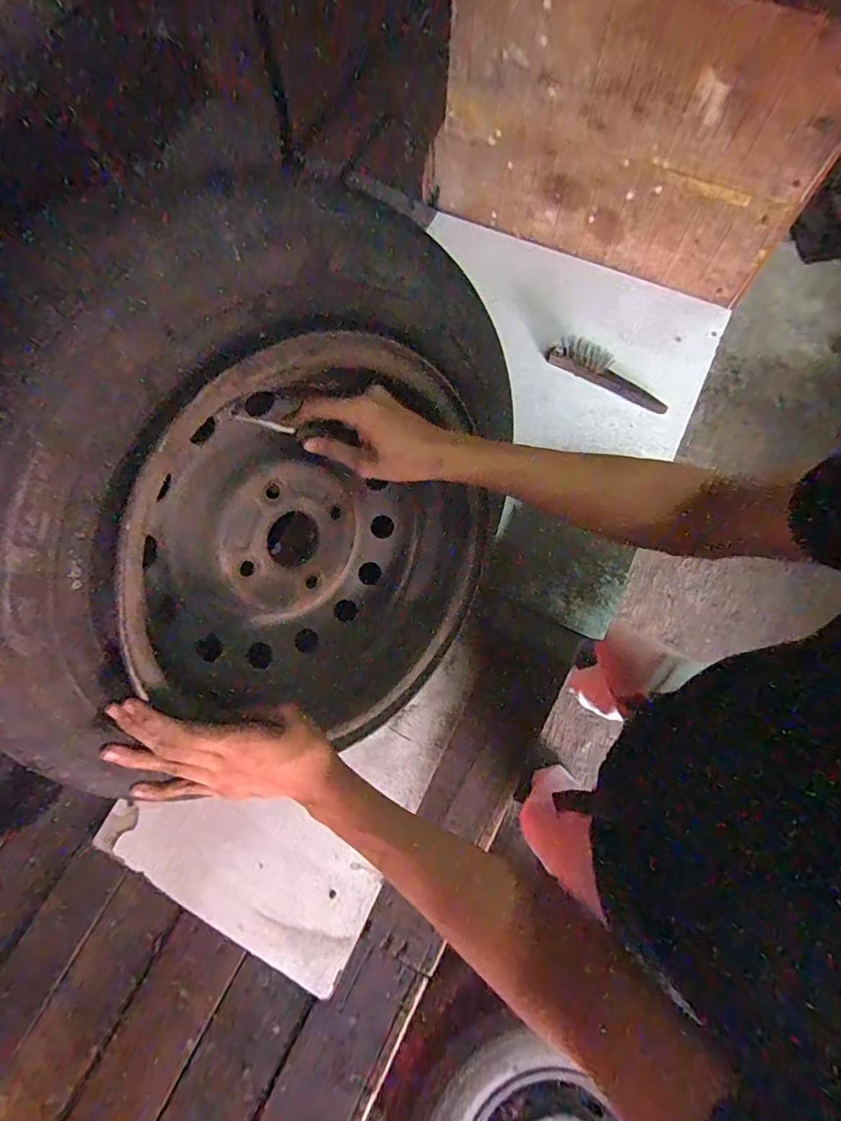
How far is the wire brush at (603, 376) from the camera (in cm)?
79.5
